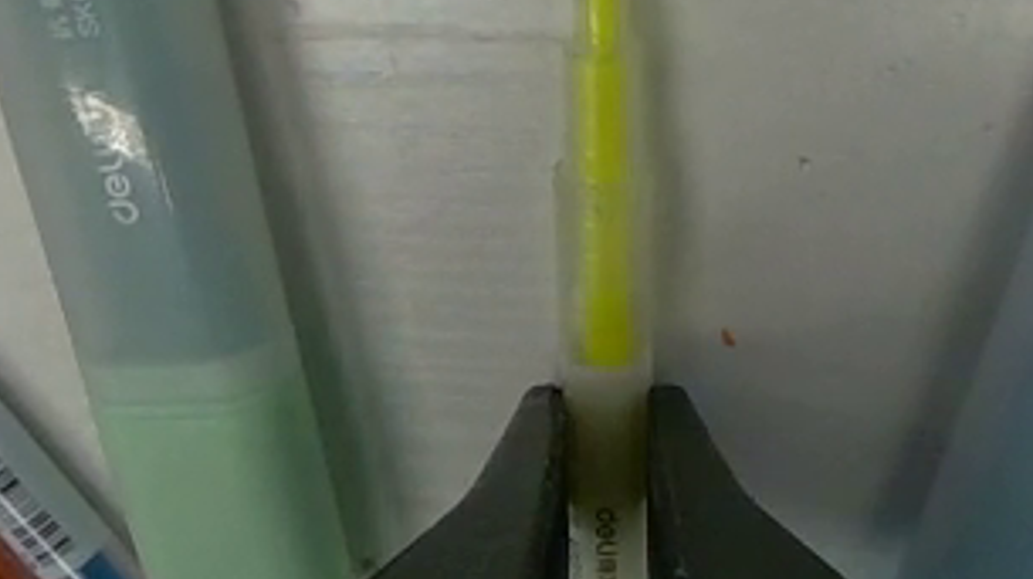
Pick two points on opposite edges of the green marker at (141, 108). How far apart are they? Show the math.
Actual size ≈ 2.4 cm
Edge pixels: (11, 145), (236, 83)
Size in the image = √((236 - 11)² + (145 - 83)²) = 233 px
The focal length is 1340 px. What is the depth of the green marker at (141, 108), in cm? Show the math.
Distance from the camera = focal length · actual size / size in the image = 1340 · 2.4 / 233 = 13.8 cm
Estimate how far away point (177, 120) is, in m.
0.128
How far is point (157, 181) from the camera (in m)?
0.130
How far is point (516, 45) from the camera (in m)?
0.134
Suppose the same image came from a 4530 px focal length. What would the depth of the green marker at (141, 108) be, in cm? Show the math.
Distance from the camera = focal length · actual size / size in the image = 4530 · 2.4 / 233 = 46.7 cm
